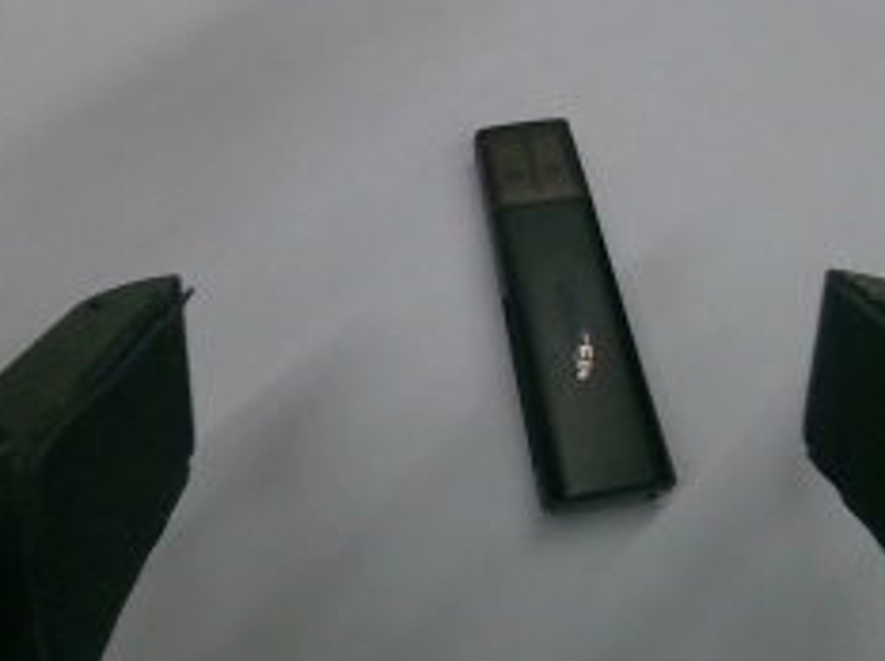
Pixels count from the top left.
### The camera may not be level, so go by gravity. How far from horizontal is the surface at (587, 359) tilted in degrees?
2 degrees

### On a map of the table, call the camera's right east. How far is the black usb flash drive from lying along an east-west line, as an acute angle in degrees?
80 degrees

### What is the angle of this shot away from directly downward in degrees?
21 degrees

